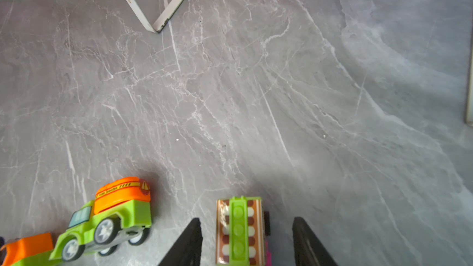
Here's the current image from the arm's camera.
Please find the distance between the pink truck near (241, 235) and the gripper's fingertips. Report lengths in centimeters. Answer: Approximately 0.5 centimeters.
